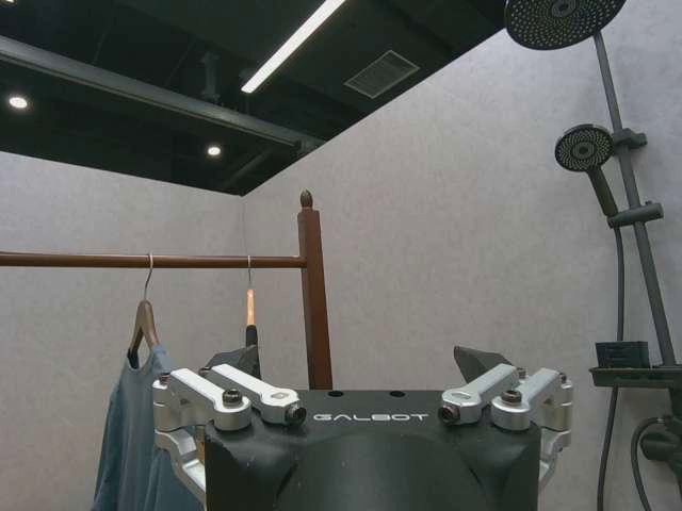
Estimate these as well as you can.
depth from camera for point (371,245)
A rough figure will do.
About 1.7 metres.
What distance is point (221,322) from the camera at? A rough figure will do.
About 2.4 metres.
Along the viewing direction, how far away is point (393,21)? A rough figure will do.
About 3.4 metres.
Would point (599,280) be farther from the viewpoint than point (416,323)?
No.
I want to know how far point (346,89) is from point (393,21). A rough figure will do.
About 1.0 metres.
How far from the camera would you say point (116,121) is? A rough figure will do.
About 5.5 metres.
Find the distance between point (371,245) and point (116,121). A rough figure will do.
About 5.1 metres.
